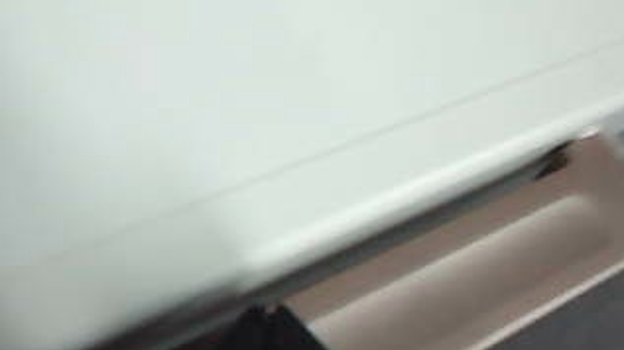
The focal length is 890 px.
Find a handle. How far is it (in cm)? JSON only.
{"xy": [489, 276], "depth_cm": 16.6}
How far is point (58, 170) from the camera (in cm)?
13.7
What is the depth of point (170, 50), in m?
0.15
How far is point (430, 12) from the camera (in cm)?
17.7
